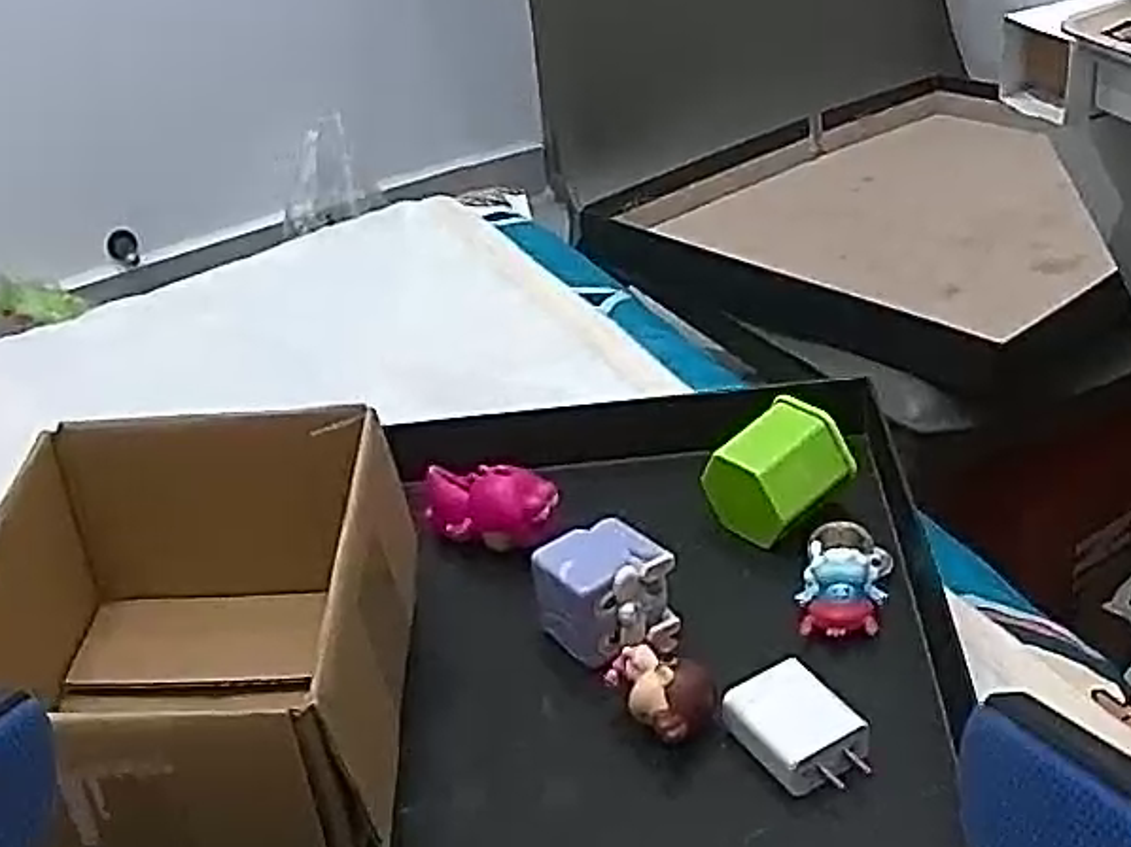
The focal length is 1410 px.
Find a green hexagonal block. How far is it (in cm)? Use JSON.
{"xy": [776, 462], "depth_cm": 61.1}
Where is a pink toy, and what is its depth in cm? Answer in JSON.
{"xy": [488, 503], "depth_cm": 63.7}
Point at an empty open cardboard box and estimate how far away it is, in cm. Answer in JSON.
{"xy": [182, 662], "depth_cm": 59.6}
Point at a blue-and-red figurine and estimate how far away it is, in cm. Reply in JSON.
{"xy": [842, 590], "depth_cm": 57.1}
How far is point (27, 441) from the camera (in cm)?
80.2
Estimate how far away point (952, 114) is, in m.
1.15
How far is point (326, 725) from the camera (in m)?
0.43
